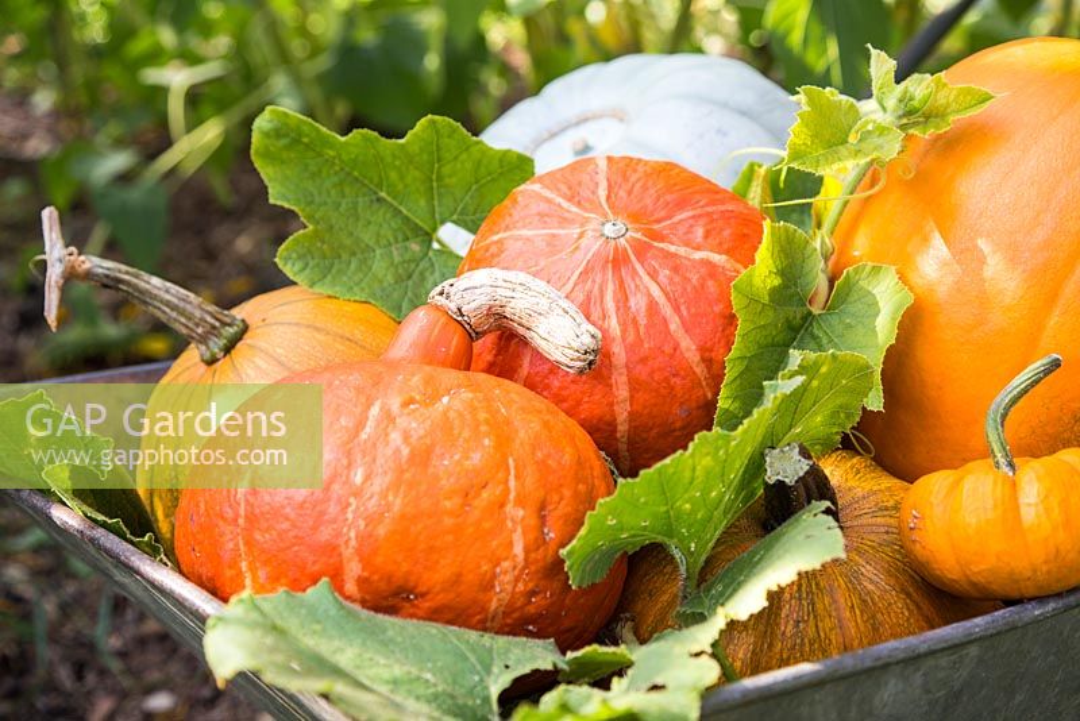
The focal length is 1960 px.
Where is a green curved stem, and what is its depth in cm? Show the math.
Location: (1007, 405)
Endpoints: (991, 459), (1050, 354)
Size in pixels = √((1050 - 991)² + (459 - 354)²) = 120 px
True size ≈ 5.2 cm
Depth = focal length · true size / size in pixels = 1960 · 5.2 / 120 = 84.9 cm
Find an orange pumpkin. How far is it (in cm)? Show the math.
Location: (428, 482)
Endpoints: (193, 579), (578, 425)
Size in pixels = √((578 - 193)² + (579 - 425)²) = 415 px
True size ≈ 17.3 cm
Depth = focal length · true size / size in pixels = 1960 · 17.3 / 415 = 81.7 cm
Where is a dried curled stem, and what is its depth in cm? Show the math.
Location: (137, 290)
Endpoints: (45, 253), (239, 339)
Size in pixels = √((239 - 45)² + (339 - 253)²) = 212 px
True size ≈ 10.7 cm
Depth = focal length · true size / size in pixels = 1960 · 10.7 / 212 = 98.9 cm
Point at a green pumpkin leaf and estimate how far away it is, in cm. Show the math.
Location: (721, 467)
Endpoints: (570, 578), (867, 362)
Size in pixels = √((867 - 570)² + (578 - 362)²) = 367 px
True size ≈ 15.3 cm
Depth = focal length · true size / size in pixels = 1960 · 15.3 / 367 = 81.7 cm
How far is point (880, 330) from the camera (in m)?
0.887
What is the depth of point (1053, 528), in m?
0.808
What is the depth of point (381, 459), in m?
0.807
